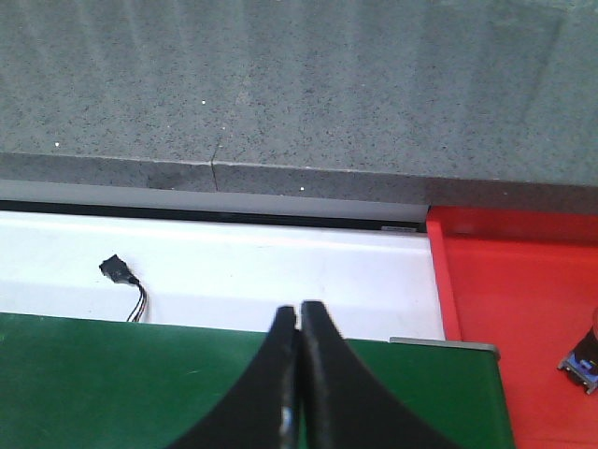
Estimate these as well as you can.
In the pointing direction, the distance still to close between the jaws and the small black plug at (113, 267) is 12.9 in.
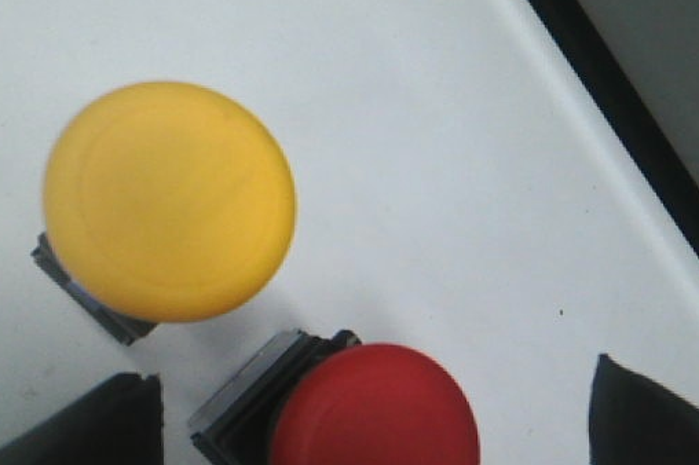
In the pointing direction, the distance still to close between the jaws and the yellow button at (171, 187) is 0.2 in.
